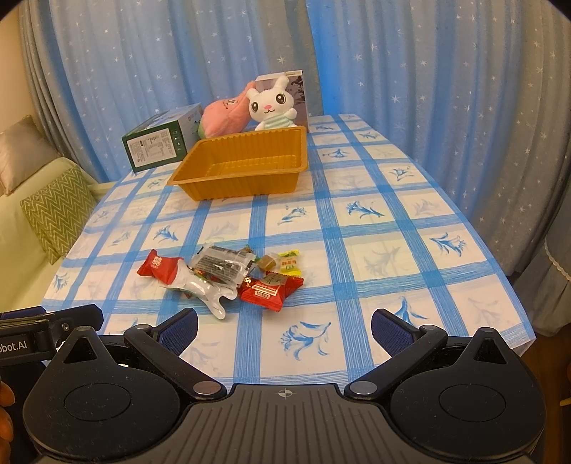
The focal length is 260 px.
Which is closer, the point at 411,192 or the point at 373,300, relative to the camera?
the point at 373,300

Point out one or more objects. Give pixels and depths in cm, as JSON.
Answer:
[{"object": "silver pouch", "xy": [205, 291], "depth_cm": 32.9}, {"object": "white bunny plush", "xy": [272, 105], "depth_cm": 63.4}, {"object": "empty orange tray", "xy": [242, 186], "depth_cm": 50.0}, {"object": "green box", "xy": [156, 146], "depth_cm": 70.0}, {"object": "yellow candy", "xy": [290, 263], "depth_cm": 36.0}, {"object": "red square packet", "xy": [271, 289], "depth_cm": 30.1}]

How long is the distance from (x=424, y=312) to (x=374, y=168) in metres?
0.36

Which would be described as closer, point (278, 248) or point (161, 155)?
point (278, 248)

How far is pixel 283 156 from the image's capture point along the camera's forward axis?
2.059 feet

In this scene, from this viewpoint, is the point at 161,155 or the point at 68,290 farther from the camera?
the point at 161,155

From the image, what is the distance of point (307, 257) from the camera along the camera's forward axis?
381mm

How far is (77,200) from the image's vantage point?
1081mm

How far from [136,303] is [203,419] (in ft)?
1.24

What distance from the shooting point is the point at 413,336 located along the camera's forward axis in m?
0.09

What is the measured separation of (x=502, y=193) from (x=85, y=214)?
2.12 meters

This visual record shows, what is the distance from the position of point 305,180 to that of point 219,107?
43.2 cm

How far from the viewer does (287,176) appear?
473mm

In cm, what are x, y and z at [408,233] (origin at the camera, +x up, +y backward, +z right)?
(2.0, -38.5, 19.3)

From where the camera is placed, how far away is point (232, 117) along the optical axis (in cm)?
73.3

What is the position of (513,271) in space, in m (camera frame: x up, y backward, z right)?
(-0.135, -1.070, 1.266)

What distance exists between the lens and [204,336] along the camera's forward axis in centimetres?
30.3

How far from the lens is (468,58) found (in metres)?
0.61
